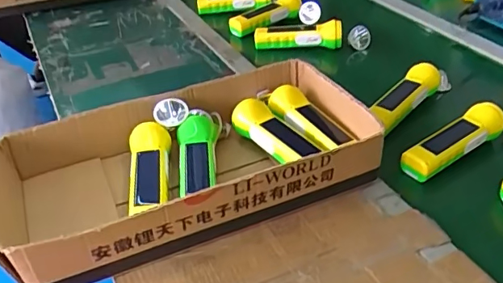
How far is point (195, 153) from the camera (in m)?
0.609
